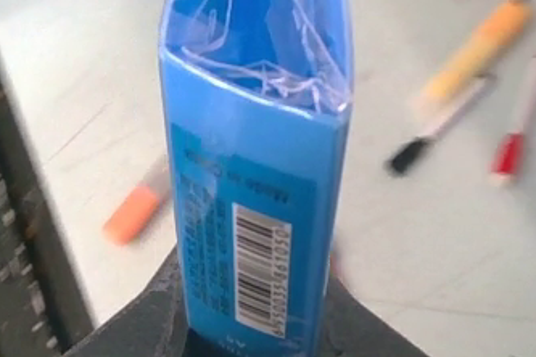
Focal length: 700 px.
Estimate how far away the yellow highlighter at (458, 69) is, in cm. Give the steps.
Real size ≈ 11.6 cm
Opposite edges: (418, 110), (526, 2)
Size in the image = √((526 - 418)² + (110 - 2)²) = 153 px
Depth = focal length × real size / size in the image = 700 × 11.6 / 153 = 53.1 cm
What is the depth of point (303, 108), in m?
0.062
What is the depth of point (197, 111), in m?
0.066
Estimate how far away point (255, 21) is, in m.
0.068
